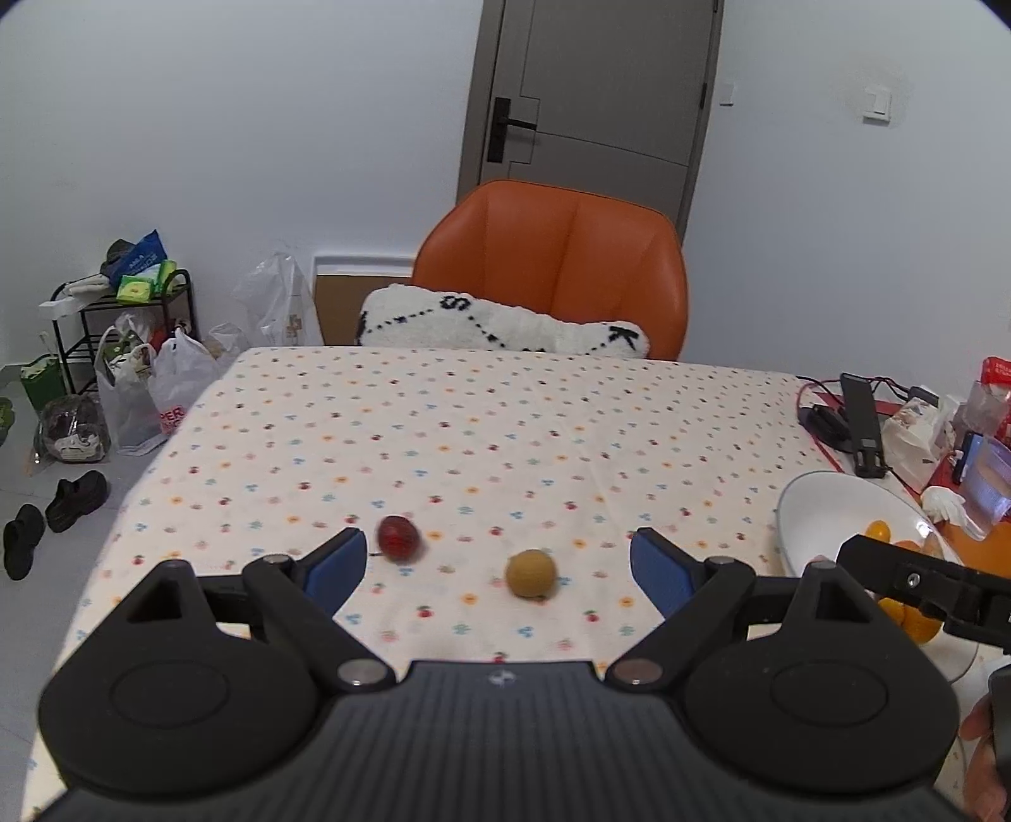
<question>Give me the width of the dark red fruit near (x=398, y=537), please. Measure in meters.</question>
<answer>0.025 m wide.</answer>
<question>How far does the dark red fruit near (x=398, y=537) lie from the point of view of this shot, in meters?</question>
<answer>Looks like 0.245 m.</answer>
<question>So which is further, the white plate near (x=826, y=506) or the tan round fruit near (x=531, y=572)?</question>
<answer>I think the white plate.</answer>
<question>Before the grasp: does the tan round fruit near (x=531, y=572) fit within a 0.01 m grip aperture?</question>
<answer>nope</answer>
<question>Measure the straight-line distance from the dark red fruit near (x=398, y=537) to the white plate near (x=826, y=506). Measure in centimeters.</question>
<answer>About 31.6 cm, straight-line.</answer>
